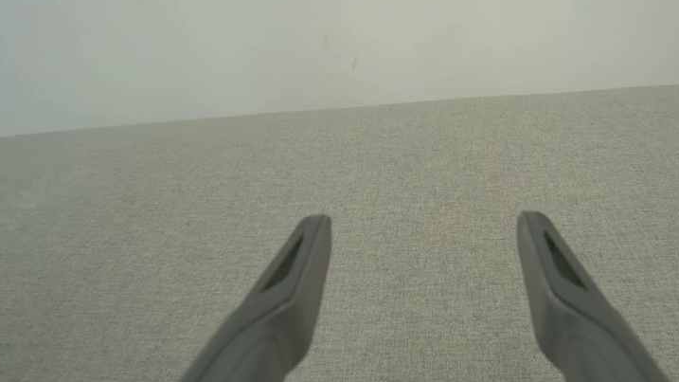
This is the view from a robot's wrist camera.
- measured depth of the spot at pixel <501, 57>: 61 centimetres
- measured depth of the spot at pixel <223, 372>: 8 centimetres
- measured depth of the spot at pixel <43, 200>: 42 centimetres
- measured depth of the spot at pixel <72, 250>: 35 centimetres
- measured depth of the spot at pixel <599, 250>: 23 centimetres
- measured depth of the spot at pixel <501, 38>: 60 centimetres
